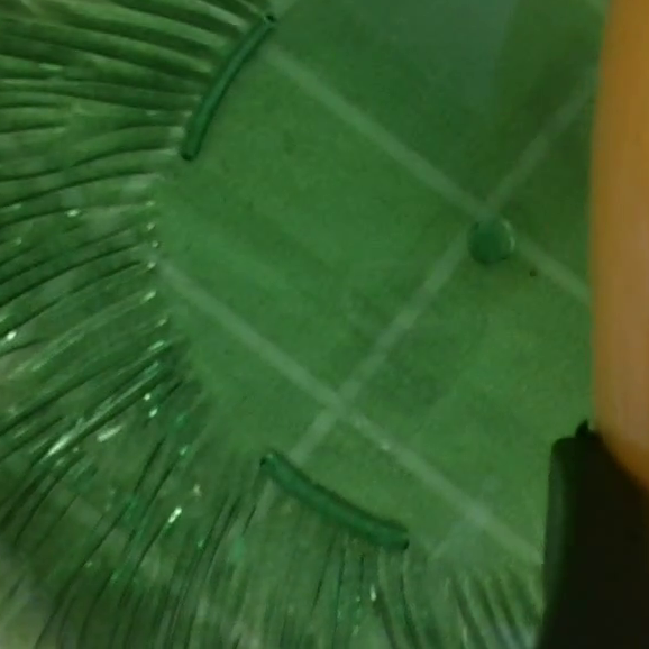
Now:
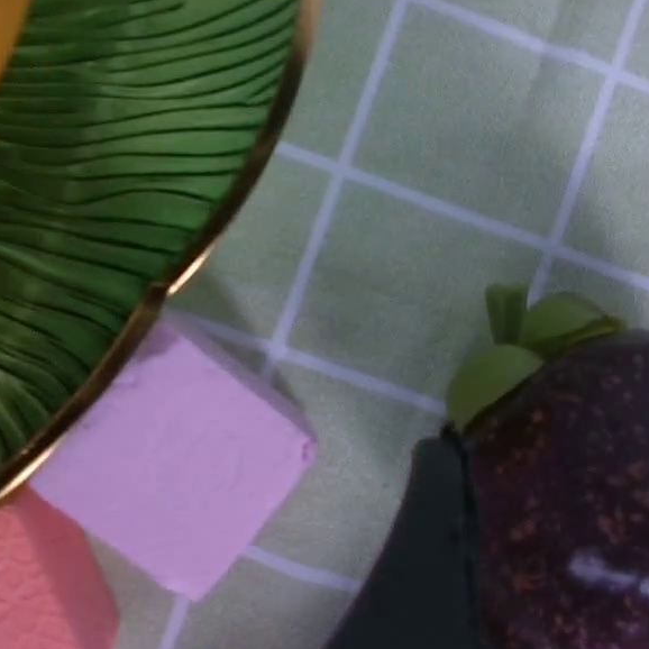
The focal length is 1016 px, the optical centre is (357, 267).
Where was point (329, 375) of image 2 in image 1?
out of view
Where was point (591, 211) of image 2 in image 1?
out of view
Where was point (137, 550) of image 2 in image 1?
out of view
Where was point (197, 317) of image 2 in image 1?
out of view
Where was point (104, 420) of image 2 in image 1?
out of view
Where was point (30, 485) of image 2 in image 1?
out of view
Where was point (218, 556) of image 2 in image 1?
out of view
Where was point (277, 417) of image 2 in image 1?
out of view
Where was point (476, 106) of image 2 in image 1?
out of view
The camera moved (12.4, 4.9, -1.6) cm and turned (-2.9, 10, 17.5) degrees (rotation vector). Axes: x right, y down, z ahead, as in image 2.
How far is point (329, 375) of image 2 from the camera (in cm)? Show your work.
Same point in image 1: out of view, so can't triangulate
Depth ≈ 20.7 cm
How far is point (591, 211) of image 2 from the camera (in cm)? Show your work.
Same point in image 1: out of view, so can't triangulate
Depth ≈ 21.6 cm
